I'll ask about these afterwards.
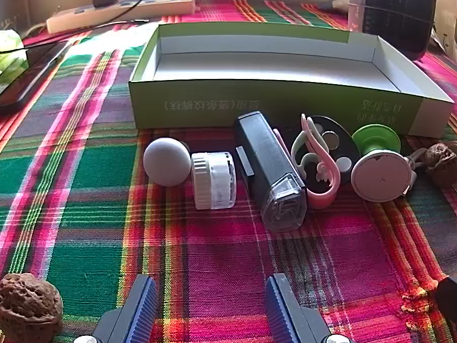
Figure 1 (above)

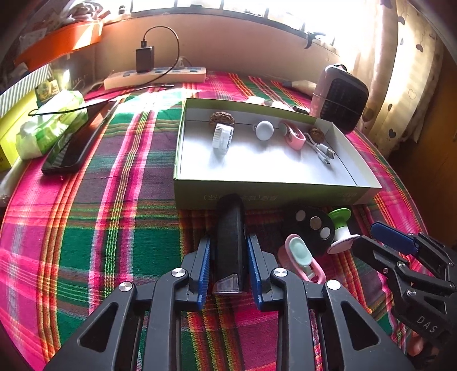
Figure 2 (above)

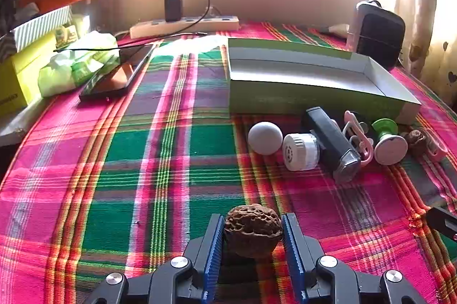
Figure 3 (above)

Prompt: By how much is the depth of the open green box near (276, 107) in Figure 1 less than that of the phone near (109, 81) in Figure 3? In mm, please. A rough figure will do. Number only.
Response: 47

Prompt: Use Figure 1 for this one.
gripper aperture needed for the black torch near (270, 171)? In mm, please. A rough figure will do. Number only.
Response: 24

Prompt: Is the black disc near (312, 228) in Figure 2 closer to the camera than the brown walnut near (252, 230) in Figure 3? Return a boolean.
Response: False

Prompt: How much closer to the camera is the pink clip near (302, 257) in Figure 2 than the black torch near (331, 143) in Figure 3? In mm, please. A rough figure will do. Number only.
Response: 47

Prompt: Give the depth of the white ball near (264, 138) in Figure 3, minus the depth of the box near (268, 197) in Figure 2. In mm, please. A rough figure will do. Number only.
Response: 24

